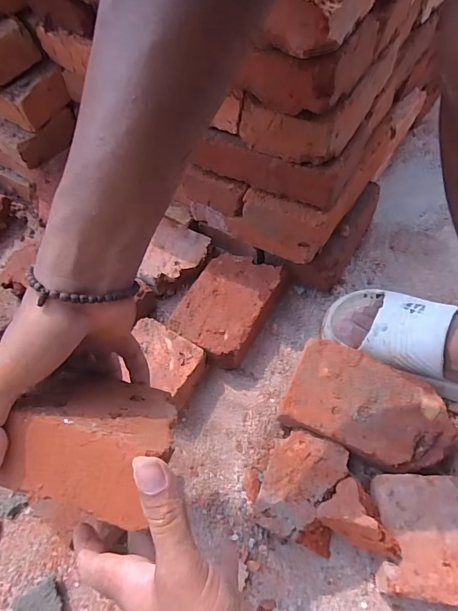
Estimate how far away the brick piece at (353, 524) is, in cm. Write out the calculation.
Edge pixels: (329, 498), (400, 558)
Physical size ≈ 8.6 cm
Apparent size = √((400 − 329)² + (558 − 498)²) = 93 px
Focal length ≈ 400 px
Distance = focal length × physical size / apparent size = 400 × 8.6 / 93 = 37.0 cm
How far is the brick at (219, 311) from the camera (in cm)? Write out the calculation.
Edge pixels: (278, 266), (217, 366)
Physical size ≈ 15.8 cm
Apparent size = √((278 − 217)² + (366 − 266)²) = 117 px
Distance = focal length × physical size / apparent size = 400 × 15.8 / 117 = 54.0 cm
